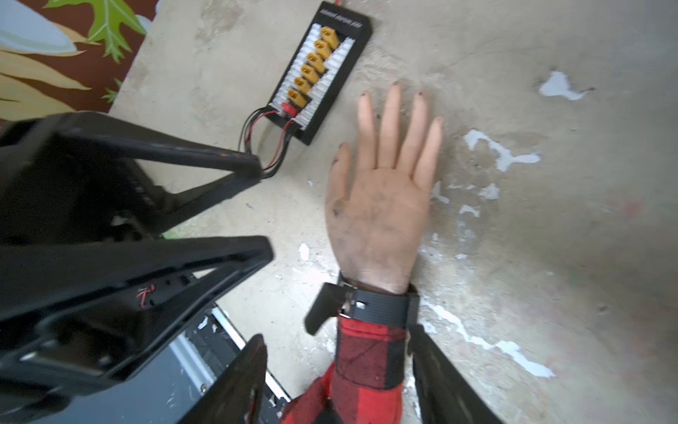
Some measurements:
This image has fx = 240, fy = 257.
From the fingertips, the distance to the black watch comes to 9 cm.
